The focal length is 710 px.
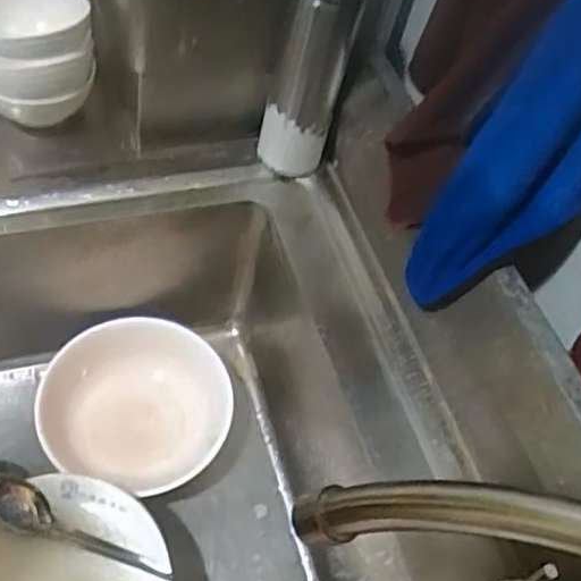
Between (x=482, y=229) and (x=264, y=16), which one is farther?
(x=264, y=16)

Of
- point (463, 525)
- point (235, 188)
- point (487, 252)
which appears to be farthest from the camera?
point (235, 188)

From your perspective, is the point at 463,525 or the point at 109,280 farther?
the point at 109,280

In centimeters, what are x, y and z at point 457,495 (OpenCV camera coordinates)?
(5.7, 7.0, 24.6)

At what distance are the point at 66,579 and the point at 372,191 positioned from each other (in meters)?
0.426

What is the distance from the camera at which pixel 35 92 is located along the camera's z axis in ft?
2.124

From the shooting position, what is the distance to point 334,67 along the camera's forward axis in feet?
2.002

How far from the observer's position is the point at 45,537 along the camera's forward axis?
61.2 centimetres

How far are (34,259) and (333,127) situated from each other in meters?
0.312

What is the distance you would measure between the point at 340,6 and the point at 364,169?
140mm

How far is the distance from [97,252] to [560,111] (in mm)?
436

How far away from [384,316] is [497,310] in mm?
130

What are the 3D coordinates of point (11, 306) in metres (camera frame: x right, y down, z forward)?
(-0.287, 0.017, 0.717)

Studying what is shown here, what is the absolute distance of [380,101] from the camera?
2.082 feet

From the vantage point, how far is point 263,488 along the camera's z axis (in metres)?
0.736

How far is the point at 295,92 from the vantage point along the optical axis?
0.636 meters

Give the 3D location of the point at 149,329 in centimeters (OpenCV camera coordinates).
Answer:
(-15.5, 4.3, 77.1)

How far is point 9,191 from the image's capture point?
0.642 meters

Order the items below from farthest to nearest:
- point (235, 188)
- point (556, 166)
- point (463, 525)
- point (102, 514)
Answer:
point (235, 188) → point (102, 514) → point (556, 166) → point (463, 525)

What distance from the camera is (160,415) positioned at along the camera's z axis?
75.4cm

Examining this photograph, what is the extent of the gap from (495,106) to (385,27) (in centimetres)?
24.7

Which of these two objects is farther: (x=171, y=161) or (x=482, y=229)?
(x=171, y=161)

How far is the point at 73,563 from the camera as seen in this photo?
603mm
